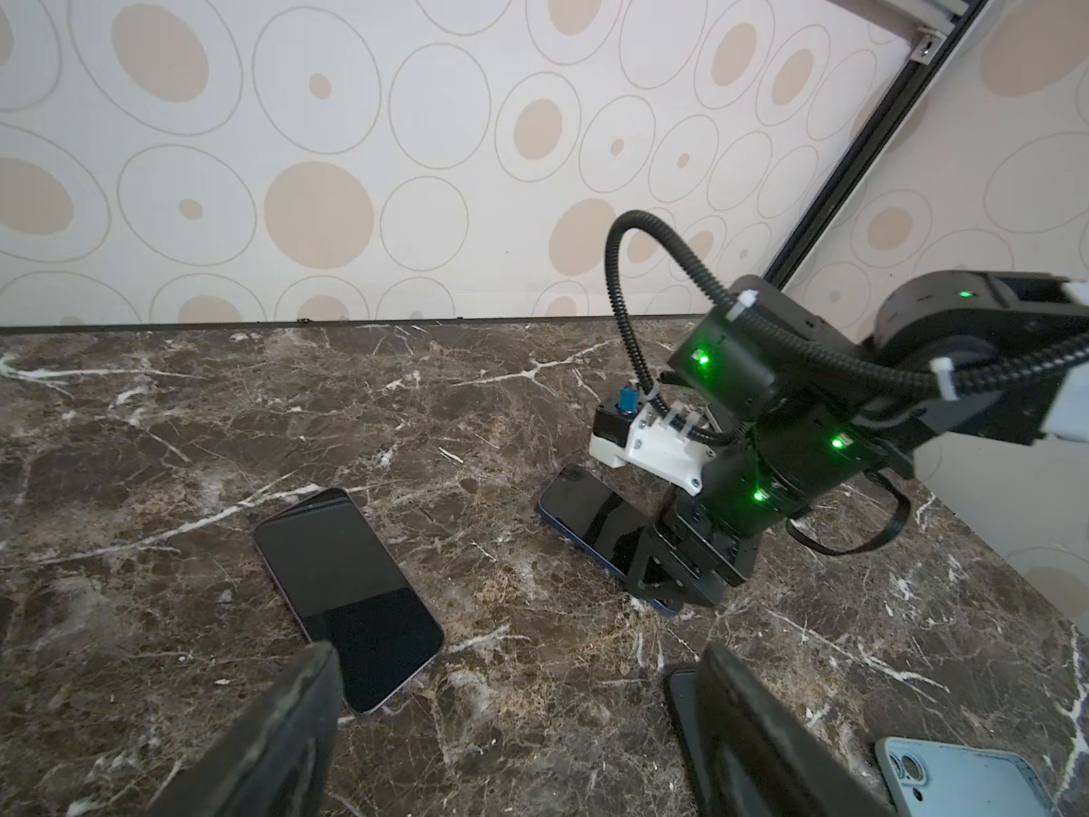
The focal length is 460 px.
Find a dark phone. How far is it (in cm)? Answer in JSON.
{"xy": [351, 597], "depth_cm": 31.3}
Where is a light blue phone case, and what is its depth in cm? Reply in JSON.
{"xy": [945, 781], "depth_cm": 34.9}
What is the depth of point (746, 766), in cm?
7.5
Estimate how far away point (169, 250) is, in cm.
43.4
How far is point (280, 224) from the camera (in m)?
0.459
